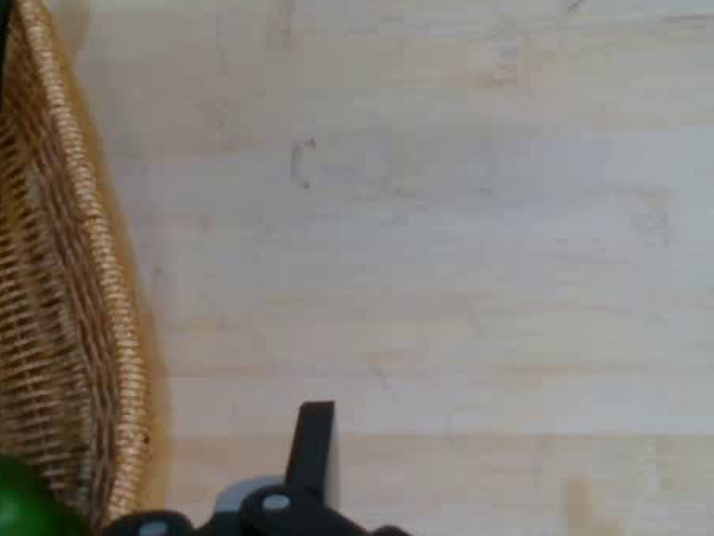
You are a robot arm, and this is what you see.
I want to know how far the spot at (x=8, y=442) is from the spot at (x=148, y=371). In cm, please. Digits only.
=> 10.6
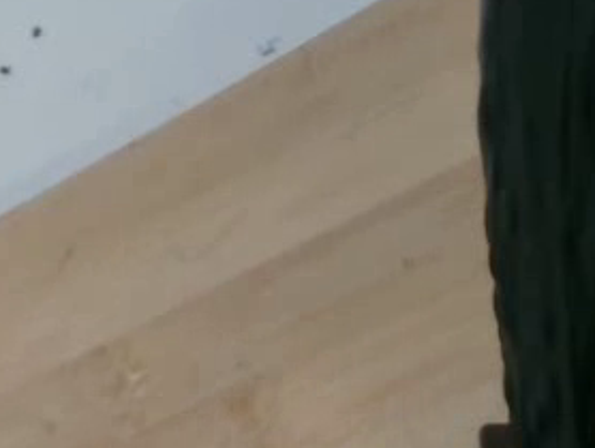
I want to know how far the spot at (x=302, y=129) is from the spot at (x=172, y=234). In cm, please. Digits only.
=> 4.5
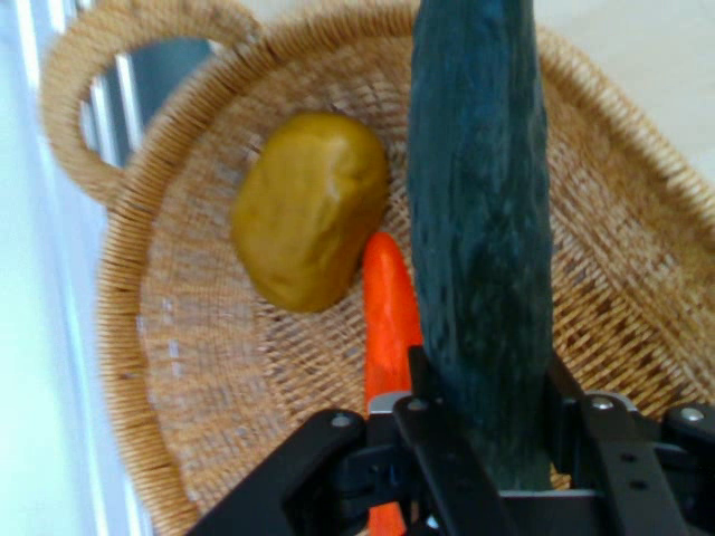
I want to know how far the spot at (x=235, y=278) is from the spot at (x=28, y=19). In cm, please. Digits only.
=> 27.6
